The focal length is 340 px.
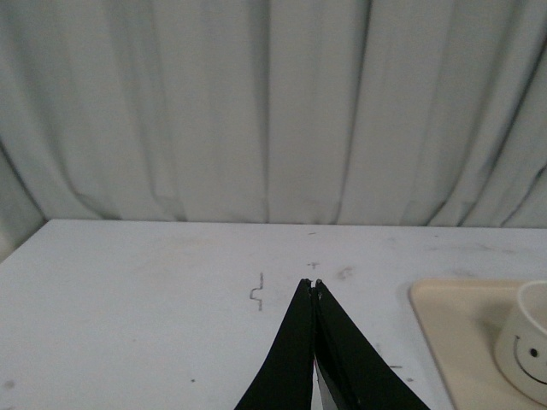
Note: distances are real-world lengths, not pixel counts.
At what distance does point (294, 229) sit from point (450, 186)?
26.0 centimetres

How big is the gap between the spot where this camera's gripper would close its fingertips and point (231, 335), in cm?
32.9

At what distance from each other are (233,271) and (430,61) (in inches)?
14.90

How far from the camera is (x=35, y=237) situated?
1.855ft

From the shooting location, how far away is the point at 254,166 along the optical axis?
1.694 feet

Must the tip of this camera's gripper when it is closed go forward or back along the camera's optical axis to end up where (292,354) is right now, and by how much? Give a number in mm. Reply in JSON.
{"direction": "back", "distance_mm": 32}

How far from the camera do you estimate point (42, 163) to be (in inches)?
20.68

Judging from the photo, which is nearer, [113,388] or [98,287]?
[113,388]

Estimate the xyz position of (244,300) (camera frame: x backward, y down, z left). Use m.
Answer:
(-0.448, 0.119, 0.037)

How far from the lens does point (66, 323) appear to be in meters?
0.41

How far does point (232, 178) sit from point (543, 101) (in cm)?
43.5

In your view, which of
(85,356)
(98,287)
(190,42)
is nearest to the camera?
(85,356)

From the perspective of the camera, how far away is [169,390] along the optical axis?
0.34 meters

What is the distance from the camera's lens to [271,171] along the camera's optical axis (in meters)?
0.52

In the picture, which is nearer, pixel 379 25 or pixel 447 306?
pixel 379 25

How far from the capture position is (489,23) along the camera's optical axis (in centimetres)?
40.5

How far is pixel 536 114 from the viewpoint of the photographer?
0.45m

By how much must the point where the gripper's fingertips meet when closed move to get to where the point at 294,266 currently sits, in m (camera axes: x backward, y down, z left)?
(-0.403, 0.062, -0.022)

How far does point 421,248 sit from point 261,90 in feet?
1.13

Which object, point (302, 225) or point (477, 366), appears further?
point (302, 225)

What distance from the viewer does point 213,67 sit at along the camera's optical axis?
43.1 centimetres

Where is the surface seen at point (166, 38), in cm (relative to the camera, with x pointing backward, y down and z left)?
(-41.2, -20.9, 13.0)

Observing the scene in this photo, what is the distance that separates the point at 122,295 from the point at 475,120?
0.54 metres

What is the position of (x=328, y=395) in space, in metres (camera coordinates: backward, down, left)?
(-0.077, 0.042, -0.013)

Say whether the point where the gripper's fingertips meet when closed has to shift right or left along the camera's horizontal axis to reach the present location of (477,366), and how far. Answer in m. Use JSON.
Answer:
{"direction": "right", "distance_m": 0.208}

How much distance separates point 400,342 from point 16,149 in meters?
0.60

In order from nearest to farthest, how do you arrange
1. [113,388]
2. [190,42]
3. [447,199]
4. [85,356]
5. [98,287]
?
1. [113,388]
2. [85,356]
3. [190,42]
4. [98,287]
5. [447,199]
